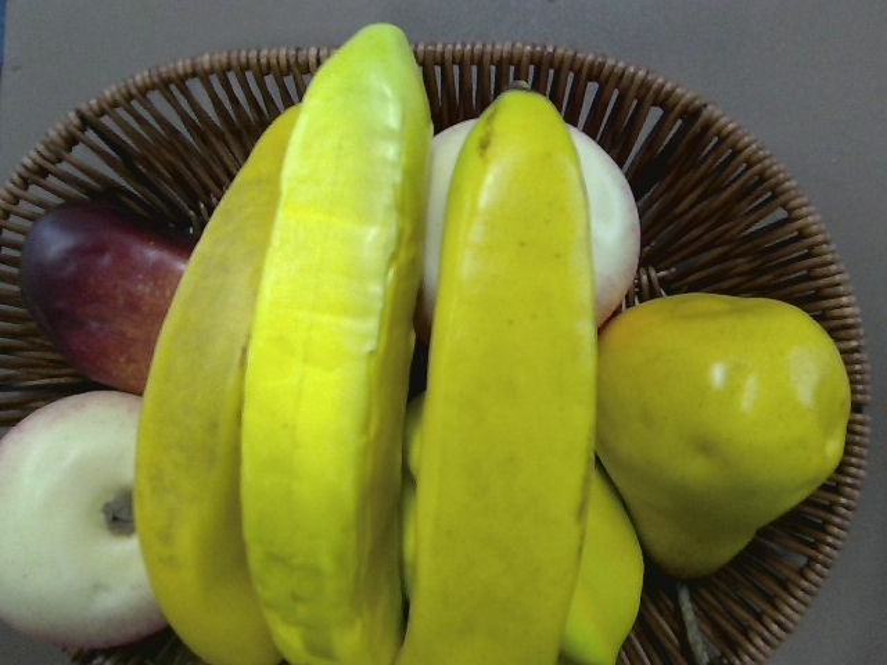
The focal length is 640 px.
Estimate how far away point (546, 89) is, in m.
0.213
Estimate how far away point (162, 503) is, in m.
0.163
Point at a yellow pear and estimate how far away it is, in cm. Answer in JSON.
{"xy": [721, 417], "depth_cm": 16.0}
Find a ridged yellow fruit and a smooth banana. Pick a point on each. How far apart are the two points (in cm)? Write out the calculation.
Ridged yellow fruit: pixel (334, 348), depth ≈ 14.4 cm
Smooth banana: pixel (513, 389), depth ≈ 13.4 cm
Offset across the image ≈ 4.0 cm
Depth offset = 14.4 - 13.4 = 1.0 cm
Total distance = √(offset across the image² + depth offset²) = √(4.0² + 1.0²) = 4.1 cm
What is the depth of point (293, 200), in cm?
15.2
